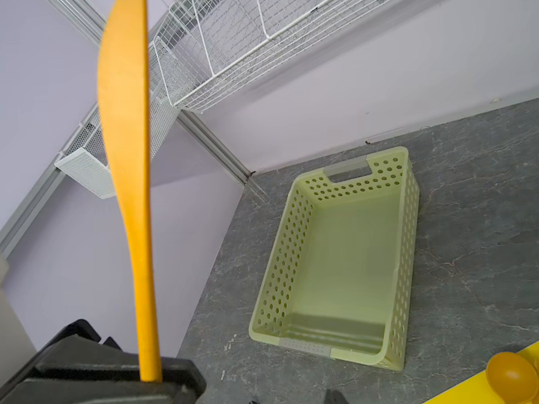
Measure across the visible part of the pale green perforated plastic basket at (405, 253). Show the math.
True size ~ 29.6 cm
Edge pixels: (324, 356), (362, 156)
Size in the image = sqrt((362 - 324)**2 + (356 - 156)**2) = 204 px
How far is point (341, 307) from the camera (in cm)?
47.9
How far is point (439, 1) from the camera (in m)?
0.429
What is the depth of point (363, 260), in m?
0.495
